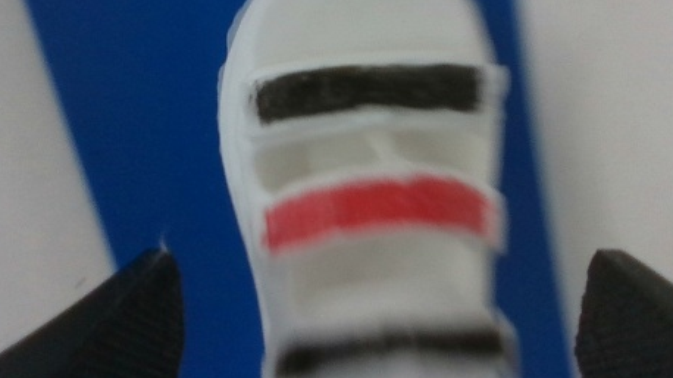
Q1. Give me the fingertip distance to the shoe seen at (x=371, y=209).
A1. 18 millimetres

